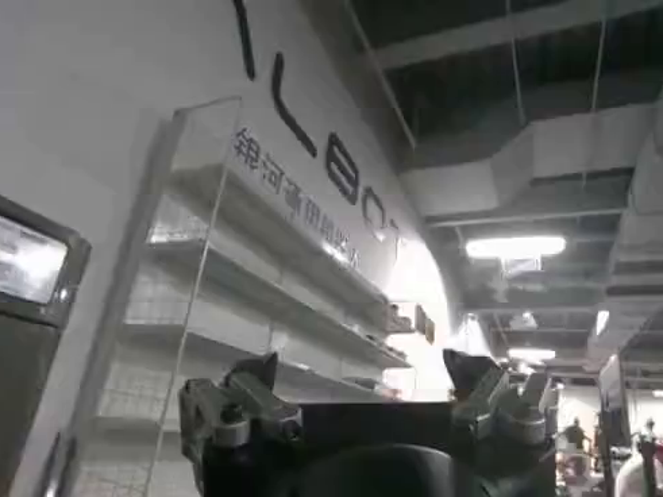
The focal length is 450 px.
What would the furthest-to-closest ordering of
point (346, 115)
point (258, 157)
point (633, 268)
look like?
point (633, 268)
point (346, 115)
point (258, 157)

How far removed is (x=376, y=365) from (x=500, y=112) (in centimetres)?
294.0

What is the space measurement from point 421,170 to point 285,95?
2399 mm

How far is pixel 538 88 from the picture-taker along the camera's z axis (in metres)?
4.520

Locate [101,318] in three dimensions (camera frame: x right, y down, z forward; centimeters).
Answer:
(-84.0, 25.4, 164.8)

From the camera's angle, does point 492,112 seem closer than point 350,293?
No

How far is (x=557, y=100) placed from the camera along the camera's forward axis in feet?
14.415

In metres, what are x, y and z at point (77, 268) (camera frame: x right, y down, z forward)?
(-0.357, 0.028, 0.636)

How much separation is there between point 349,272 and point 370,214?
1.401m

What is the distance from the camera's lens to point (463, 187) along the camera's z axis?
16.882 ft

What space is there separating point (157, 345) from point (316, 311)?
3.584 feet

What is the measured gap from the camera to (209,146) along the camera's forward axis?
2.033 m

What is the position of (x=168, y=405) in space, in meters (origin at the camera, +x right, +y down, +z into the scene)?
(-0.596, 0.574, 1.634)

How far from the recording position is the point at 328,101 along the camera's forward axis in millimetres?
3596

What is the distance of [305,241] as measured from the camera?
2.454m

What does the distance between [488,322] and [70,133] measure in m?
7.997

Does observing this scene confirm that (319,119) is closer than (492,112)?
Yes

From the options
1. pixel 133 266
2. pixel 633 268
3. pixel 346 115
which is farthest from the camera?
pixel 633 268

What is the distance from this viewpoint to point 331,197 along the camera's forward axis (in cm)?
350.8

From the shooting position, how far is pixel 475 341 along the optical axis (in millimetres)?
7962

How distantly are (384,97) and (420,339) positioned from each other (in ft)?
9.429

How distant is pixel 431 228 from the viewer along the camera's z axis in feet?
20.589
